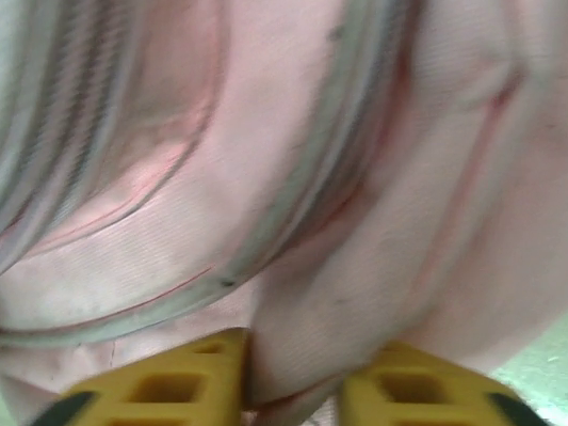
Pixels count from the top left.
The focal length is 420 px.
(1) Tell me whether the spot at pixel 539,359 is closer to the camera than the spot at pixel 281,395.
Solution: No
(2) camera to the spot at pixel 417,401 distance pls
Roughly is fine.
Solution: 3 inches
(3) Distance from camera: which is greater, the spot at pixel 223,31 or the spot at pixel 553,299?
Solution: The spot at pixel 553,299
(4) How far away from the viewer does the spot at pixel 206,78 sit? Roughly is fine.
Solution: 4 inches
